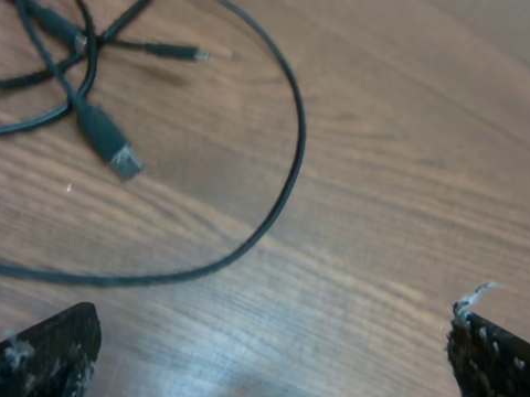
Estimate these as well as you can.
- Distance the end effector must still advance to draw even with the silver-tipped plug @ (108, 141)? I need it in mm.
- 96 mm
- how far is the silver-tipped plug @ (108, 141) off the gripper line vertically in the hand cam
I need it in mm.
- up 22 mm
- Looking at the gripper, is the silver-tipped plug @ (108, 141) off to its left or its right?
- left
